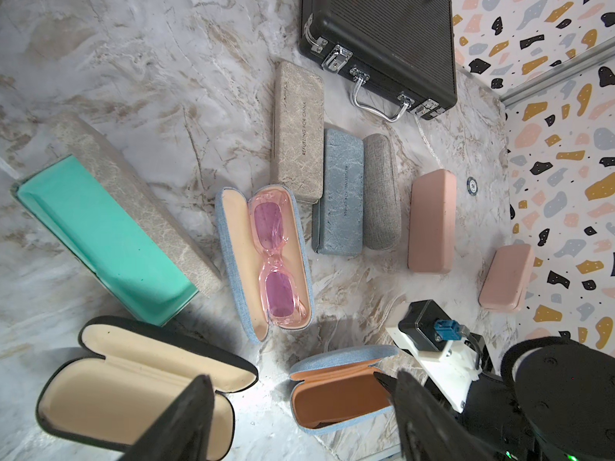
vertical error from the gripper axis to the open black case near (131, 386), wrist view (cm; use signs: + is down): +14
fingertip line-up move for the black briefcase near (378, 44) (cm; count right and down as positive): (+11, -15)
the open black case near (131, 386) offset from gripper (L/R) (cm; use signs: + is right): -16
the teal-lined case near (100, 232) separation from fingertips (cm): 25
